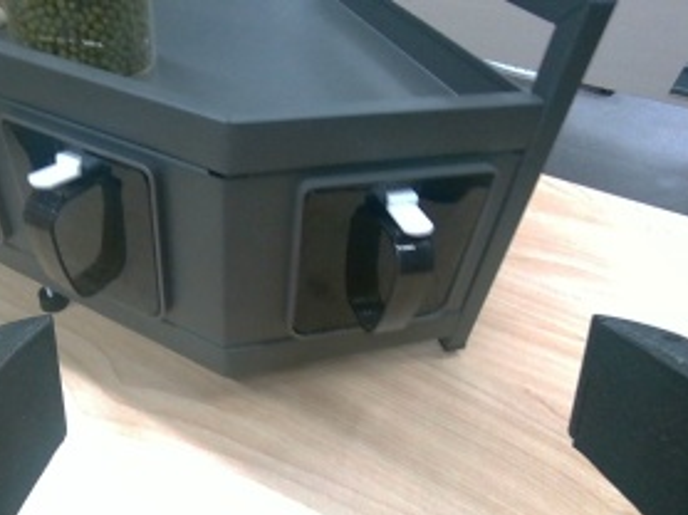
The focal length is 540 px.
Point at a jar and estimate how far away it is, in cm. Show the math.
Position in the image: (97, 30)
Edges: (13, 37), (152, 37)
Size in pixels = 152 − 13 = 139 px
Real size ≈ 5.7 cm
Depth = focal length × real size ÷ size in pixels = 540 × 5.7 ÷ 139 = 22.1 cm
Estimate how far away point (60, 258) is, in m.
0.217
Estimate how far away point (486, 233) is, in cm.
23.4
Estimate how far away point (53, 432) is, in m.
0.090
